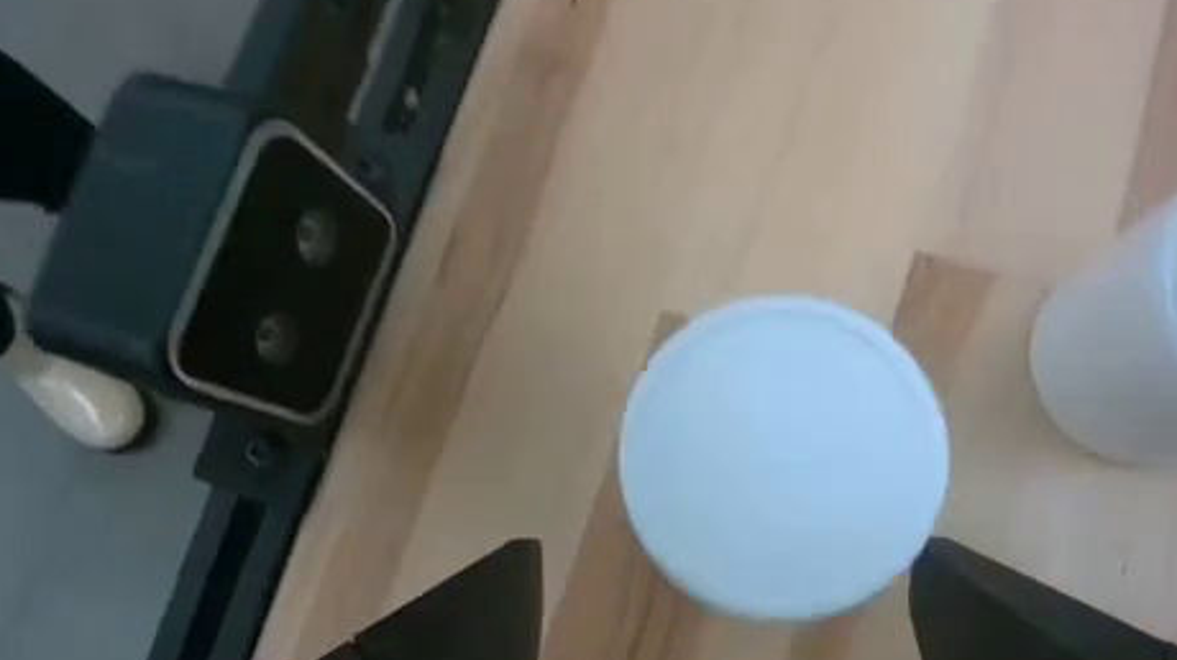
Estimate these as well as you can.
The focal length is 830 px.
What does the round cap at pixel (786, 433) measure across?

Maybe 3.5 cm.

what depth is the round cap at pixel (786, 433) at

Approximately 8.9 cm.

